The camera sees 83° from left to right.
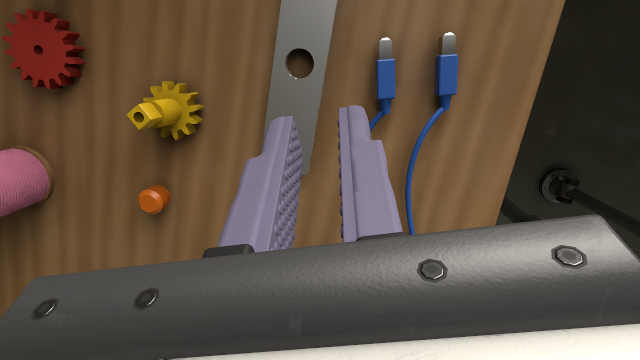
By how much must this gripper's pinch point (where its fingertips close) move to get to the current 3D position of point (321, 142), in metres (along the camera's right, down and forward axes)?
(0.001, -0.008, 0.117)

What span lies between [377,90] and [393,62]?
2.0cm

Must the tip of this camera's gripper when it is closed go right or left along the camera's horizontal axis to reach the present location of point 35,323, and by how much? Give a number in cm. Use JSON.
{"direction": "left", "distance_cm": 5.2}

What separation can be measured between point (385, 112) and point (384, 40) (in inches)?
1.83

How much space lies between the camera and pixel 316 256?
66 millimetres

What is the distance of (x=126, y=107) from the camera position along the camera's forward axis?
0.896 ft

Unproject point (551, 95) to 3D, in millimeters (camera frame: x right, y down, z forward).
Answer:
(611, -223, 956)

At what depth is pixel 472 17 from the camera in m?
0.238

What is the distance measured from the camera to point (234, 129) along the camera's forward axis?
0.271 metres

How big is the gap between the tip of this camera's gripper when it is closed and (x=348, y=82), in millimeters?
117

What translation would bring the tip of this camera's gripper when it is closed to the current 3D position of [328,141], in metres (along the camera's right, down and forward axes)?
(0.006, -0.009, 0.117)

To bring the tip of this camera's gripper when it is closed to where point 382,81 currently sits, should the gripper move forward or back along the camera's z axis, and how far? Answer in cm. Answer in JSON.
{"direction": "forward", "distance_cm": 8.9}

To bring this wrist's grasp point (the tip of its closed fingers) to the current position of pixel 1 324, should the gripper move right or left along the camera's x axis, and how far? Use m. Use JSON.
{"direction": "left", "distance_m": 0.059}

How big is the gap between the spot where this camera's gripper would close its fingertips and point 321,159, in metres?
0.121

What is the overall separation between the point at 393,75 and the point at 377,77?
10mm

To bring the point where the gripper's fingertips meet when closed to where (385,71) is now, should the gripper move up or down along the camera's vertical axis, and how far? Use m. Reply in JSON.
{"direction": "up", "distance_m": 0.051}

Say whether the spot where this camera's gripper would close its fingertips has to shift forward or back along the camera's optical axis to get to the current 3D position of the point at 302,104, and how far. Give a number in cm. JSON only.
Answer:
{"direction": "forward", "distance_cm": 10.3}

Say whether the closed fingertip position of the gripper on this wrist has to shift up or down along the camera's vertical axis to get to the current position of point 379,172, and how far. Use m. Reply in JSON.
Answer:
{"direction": "down", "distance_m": 0.018}

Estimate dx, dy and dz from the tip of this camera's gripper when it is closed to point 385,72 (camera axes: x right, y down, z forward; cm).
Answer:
(4.3, -5.1, 8.7)

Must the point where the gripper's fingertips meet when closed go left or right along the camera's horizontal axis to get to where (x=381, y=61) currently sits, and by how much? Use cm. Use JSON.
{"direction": "right", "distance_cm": 4.0}
